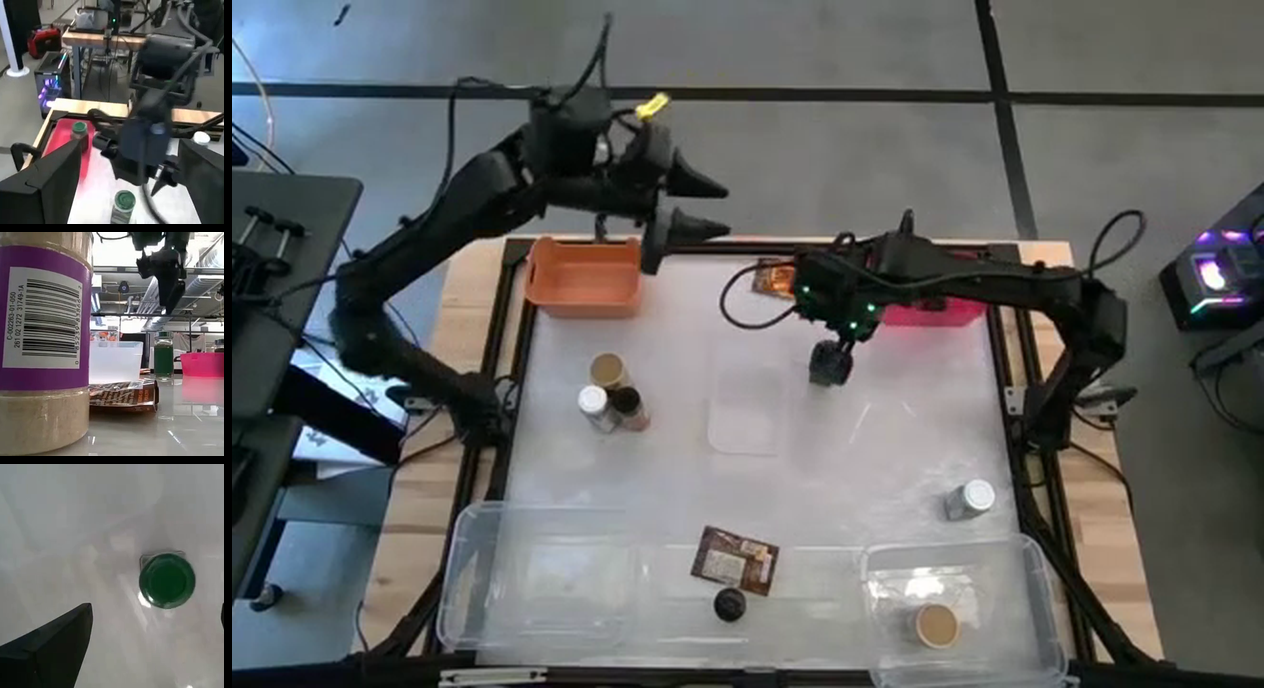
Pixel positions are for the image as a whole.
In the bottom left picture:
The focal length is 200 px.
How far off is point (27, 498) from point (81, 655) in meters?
0.239

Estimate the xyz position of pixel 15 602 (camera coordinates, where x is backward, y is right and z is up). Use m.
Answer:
(-0.298, -0.131, -0.037)

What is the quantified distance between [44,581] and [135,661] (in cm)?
16.9

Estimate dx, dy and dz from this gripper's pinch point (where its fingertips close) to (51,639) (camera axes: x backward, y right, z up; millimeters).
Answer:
(36, -46, -3)

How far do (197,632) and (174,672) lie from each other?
6.9 centimetres

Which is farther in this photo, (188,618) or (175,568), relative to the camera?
(188,618)

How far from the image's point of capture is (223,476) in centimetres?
22.7

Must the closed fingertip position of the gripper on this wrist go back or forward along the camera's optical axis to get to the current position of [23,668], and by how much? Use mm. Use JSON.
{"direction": "back", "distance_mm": 49}

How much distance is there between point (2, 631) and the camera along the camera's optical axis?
310mm

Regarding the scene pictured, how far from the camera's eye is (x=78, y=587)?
11.02 inches

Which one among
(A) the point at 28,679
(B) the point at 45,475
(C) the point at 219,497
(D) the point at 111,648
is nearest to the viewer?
(A) the point at 28,679

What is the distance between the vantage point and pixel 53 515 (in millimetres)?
269

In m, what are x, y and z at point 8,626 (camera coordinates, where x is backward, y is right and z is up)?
(-0.307, -0.145, -0.071)

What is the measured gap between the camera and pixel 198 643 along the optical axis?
26.7 cm

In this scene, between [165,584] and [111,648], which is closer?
[165,584]

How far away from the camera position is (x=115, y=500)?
253 mm

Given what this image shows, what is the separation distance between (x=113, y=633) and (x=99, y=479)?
20.2cm

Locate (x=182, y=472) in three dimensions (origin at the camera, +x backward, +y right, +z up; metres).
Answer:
(-0.234, 0.085, 0.125)

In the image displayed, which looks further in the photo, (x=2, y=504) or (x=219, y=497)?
(x=2, y=504)

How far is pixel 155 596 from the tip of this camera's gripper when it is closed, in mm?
38

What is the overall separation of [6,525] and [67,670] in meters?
0.253

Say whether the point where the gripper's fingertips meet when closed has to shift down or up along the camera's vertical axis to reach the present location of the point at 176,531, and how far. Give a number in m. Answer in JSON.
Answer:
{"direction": "up", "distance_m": 0.075}

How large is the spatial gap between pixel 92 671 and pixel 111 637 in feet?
0.199

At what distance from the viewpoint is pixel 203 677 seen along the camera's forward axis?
27.5 centimetres

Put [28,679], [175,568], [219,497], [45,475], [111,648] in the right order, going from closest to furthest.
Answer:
1. [28,679]
2. [175,568]
3. [219,497]
4. [45,475]
5. [111,648]

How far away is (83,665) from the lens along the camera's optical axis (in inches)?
11.84

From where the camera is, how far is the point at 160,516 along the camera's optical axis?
247 mm
